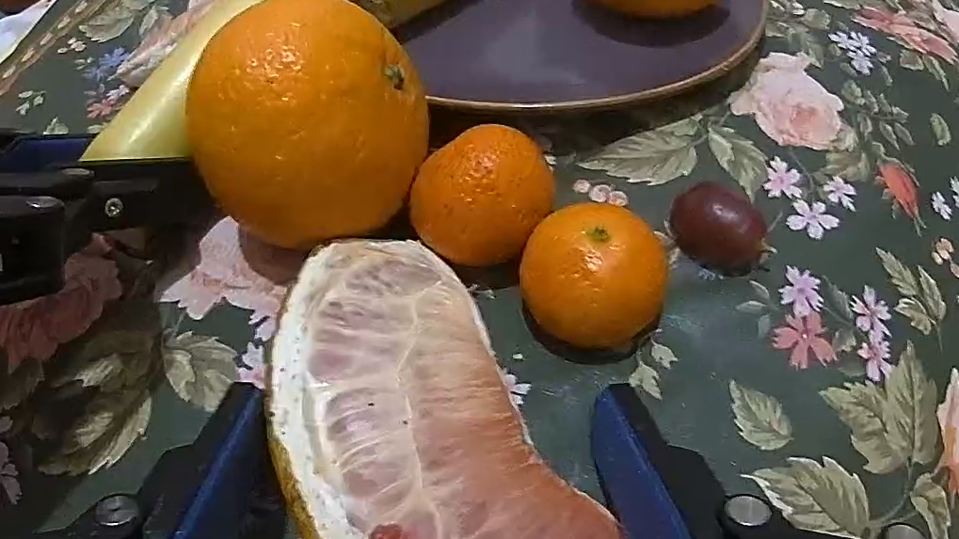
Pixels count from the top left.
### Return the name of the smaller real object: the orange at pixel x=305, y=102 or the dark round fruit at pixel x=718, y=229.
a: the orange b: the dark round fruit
b

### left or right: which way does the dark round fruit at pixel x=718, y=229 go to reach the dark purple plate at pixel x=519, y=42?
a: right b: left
b

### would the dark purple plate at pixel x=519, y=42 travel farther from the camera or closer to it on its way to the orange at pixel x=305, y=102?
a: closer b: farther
a

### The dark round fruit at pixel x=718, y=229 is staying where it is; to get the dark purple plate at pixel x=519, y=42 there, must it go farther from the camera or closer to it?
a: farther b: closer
b

